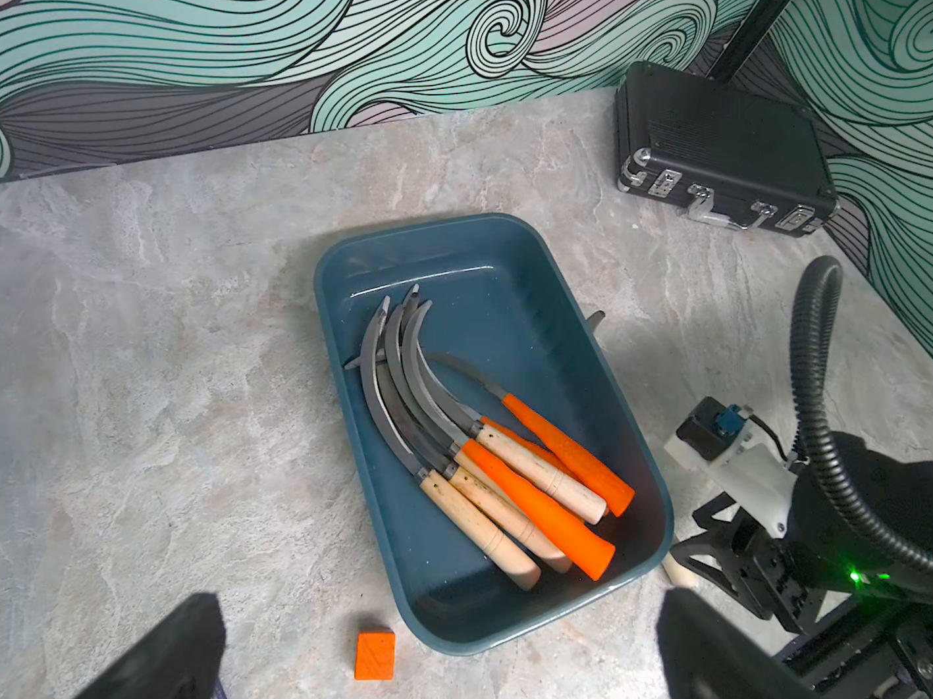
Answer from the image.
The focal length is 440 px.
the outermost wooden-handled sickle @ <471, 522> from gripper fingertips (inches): 12.8
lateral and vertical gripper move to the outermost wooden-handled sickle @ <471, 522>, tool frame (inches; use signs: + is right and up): (1.1, -8.9)
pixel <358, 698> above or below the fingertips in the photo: below
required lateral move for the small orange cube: left
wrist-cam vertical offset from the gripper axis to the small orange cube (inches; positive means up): -10.0
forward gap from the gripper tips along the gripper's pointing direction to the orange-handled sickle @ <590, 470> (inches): 10.4
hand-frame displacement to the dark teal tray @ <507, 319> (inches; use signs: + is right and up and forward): (3.0, -4.4, 15.8)
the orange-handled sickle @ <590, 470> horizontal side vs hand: right
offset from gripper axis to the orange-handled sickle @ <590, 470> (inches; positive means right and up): (5.6, -7.7)
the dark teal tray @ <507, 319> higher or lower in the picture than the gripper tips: higher
